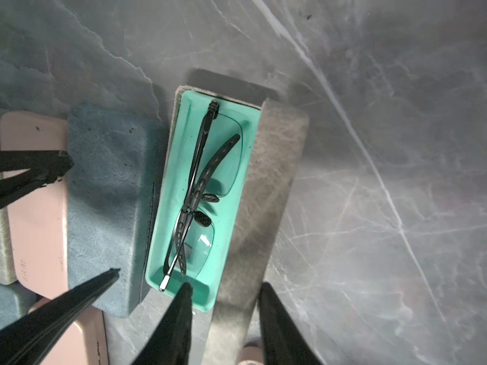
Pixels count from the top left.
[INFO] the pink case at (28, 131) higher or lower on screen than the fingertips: higher
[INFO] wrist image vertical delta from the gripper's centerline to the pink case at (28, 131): 4.7 centimetres up
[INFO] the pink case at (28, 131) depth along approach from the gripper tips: 9.6 centimetres
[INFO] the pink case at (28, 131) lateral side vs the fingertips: left
